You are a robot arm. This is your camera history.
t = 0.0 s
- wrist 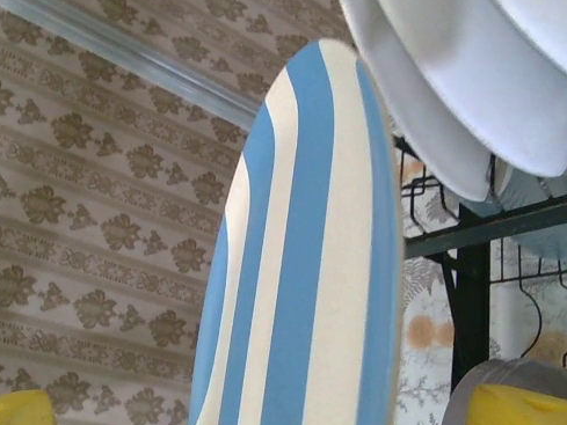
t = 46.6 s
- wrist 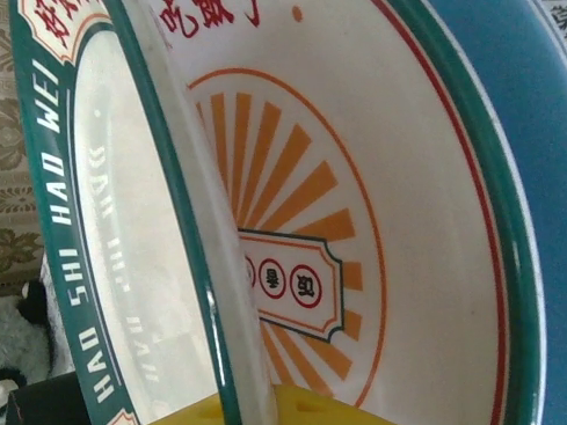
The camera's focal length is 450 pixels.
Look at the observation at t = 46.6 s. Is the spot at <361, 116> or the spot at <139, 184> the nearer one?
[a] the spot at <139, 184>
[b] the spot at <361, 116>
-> b
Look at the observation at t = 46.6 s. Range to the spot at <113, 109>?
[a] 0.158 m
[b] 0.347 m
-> a
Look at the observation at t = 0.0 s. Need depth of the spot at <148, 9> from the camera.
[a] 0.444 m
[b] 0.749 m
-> b
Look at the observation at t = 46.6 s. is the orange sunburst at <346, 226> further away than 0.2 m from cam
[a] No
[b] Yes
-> a
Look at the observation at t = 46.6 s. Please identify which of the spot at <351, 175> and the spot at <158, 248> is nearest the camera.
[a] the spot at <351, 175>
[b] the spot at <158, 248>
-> a
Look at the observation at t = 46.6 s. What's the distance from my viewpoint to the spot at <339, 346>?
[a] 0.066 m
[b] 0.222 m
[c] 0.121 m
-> c
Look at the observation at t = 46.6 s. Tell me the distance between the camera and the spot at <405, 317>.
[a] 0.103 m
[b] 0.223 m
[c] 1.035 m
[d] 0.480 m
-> a
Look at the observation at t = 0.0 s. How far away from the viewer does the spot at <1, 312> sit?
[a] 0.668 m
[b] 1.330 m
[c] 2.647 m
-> a
